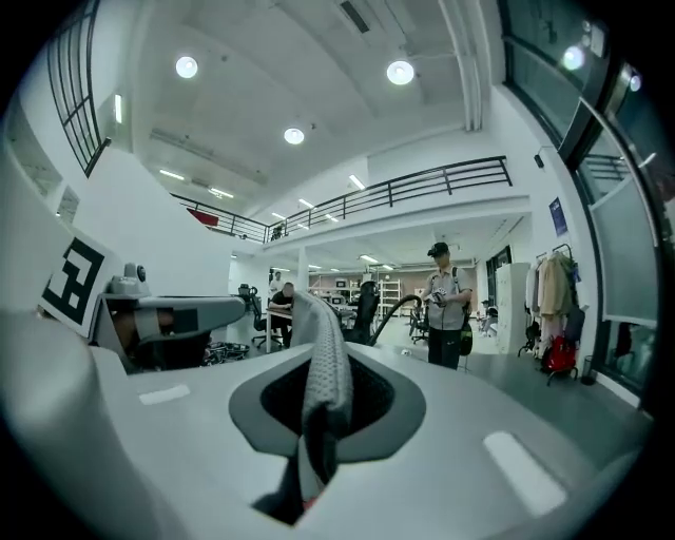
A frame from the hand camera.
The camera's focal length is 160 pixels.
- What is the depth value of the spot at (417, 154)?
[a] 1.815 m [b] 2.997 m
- [b] 2.997 m
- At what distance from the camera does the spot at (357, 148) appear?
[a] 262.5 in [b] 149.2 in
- [b] 149.2 in
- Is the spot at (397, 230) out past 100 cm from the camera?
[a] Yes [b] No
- [a] Yes
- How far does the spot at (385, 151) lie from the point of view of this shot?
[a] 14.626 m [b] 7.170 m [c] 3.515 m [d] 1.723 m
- [c] 3.515 m
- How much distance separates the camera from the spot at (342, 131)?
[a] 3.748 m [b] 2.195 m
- [a] 3.748 m
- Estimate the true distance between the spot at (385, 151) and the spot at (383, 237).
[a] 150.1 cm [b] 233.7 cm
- [b] 233.7 cm
